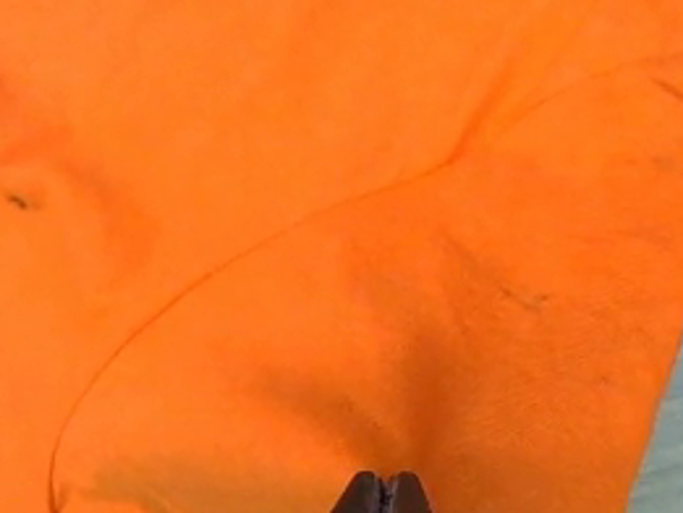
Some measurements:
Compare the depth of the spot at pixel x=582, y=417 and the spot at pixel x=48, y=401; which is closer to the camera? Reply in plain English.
The spot at pixel x=582, y=417 sits closer.
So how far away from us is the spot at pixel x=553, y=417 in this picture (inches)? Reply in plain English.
Roughly 8.8 inches.
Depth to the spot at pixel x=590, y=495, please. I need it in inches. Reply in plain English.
Approximately 8.6 inches.
